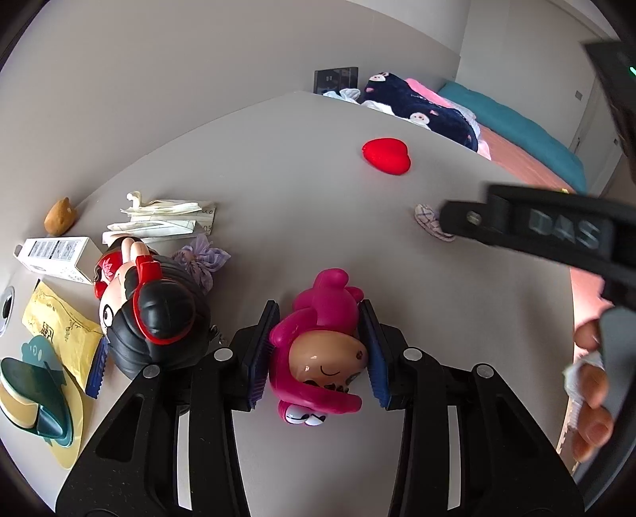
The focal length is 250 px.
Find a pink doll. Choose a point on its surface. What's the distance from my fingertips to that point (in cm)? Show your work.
Where the fingertips would meet: at (318, 319), depth ≈ 13.1 cm
Pink doll: at (318, 358), depth ≈ 7.9 cm
Ahead = object depth - fingertip depth = 7.9 - 13.1 = -5.2 cm
Right of the fingertips ≈ 0.0 cm
Down from the fingertips ≈ 0.0 cm
Distance = √(ahead² + right² + down²) = √((-5.2)² + 0.0² + 0.0²) = 5.2 cm
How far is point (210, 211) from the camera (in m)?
0.172
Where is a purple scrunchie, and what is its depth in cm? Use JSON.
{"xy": [202, 259], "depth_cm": 13.0}
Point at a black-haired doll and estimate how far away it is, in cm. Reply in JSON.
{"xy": [154, 314], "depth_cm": 6.3}
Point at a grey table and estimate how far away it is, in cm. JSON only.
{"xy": [318, 191], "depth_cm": 19.7}
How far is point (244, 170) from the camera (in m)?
0.212
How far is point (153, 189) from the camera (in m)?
0.193
